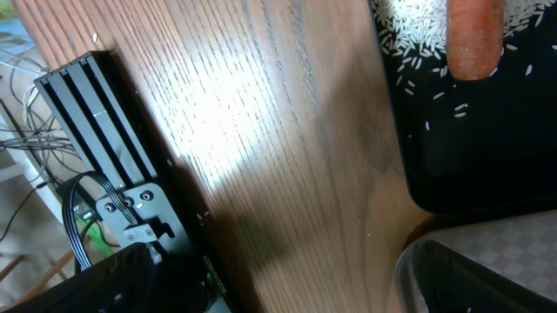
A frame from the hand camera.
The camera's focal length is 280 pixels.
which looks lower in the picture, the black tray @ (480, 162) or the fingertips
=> the fingertips
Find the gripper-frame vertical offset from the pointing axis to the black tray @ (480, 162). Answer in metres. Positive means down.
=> 0.022
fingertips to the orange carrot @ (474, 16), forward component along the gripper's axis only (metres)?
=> 0.104
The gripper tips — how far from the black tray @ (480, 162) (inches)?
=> 7.4
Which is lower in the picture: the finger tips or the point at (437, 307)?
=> the point at (437, 307)
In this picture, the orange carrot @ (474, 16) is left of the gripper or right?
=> right
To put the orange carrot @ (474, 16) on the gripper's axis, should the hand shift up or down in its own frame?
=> up
